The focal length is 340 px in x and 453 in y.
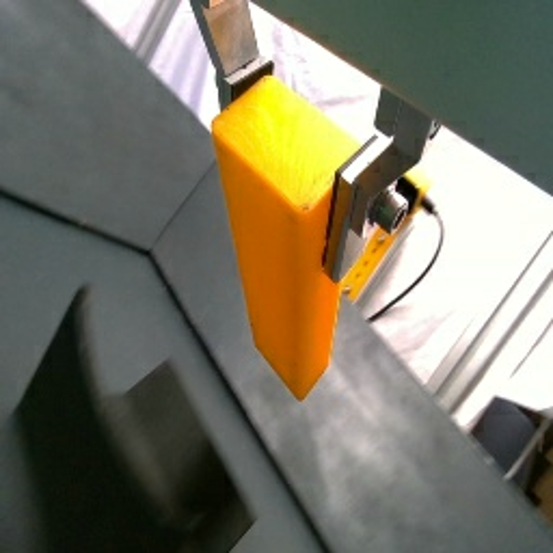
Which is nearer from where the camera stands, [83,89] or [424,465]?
[424,465]

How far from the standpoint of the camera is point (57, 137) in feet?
1.229

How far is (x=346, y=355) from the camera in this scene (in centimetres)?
43.8

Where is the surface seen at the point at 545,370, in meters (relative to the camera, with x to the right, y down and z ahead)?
(0.353, 0.088, 0.430)

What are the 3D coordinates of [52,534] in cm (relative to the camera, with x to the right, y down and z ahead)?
(-11.2, 9.9, 17.3)

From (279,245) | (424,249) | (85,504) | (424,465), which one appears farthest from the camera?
(424,249)

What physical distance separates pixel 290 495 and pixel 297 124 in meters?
0.315

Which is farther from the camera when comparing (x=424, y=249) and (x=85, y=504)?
(x=424, y=249)

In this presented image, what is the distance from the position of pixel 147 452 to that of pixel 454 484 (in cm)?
32.7

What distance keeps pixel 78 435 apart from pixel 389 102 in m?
0.183

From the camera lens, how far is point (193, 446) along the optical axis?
251 millimetres

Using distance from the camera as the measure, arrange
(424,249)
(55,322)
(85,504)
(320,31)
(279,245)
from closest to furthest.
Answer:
1. (320,31)
2. (279,245)
3. (85,504)
4. (55,322)
5. (424,249)

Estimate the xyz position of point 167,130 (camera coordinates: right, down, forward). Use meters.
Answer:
(-0.158, -0.172, 0.520)

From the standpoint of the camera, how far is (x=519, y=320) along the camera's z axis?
1.479 ft

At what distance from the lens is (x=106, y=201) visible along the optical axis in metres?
0.428

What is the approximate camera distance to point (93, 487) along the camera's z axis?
164 millimetres

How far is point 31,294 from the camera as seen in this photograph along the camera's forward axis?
0.907ft

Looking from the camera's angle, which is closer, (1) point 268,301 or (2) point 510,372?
(1) point 268,301

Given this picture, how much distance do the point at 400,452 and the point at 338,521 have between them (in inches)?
3.85

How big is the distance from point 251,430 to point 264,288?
253 millimetres

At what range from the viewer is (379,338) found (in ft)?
1.506

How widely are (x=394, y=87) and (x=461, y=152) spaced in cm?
58.3

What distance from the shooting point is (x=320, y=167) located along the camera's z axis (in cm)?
11.1
